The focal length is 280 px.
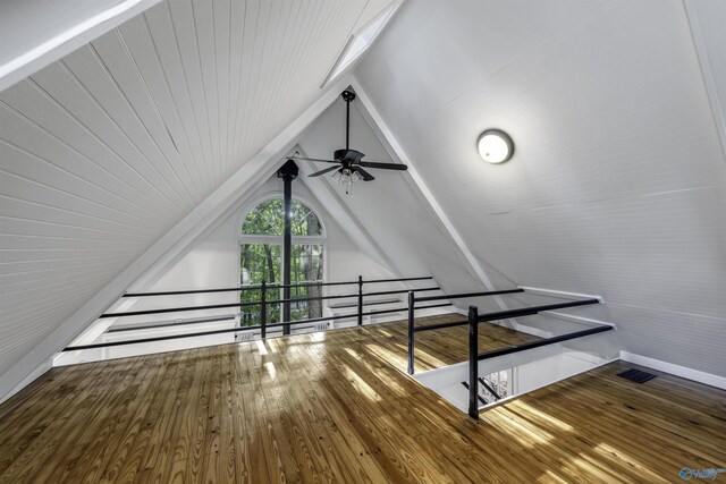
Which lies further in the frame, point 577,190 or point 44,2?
point 577,190

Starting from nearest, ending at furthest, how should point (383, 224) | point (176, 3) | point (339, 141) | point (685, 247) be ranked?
point (176, 3)
point (685, 247)
point (339, 141)
point (383, 224)

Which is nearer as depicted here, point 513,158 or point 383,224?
point 513,158

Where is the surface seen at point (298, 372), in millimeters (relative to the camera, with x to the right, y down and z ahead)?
(-598, 1217, 2635)

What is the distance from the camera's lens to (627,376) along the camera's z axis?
8.55ft

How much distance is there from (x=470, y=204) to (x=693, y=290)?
1.72 meters

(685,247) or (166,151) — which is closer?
(166,151)

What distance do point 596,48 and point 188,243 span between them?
4201mm

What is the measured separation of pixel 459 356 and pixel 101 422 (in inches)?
124

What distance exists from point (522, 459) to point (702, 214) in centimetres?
179

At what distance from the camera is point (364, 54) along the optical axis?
2.61 metres

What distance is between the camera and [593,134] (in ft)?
5.82

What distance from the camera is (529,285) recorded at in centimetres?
328

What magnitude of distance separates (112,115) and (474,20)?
6.70ft

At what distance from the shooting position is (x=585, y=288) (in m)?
2.75

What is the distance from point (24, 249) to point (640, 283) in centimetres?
363

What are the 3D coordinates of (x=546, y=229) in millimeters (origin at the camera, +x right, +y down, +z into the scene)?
(1632, -111, 2516)

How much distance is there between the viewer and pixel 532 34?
1651 mm

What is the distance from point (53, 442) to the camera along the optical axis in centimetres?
172

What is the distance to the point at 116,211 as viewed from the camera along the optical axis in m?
1.22

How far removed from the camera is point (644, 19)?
132 centimetres

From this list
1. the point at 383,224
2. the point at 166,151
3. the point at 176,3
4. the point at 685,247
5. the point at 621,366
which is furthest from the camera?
the point at 383,224

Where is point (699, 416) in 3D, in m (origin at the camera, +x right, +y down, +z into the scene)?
(2.40, 1.25, 2.01)
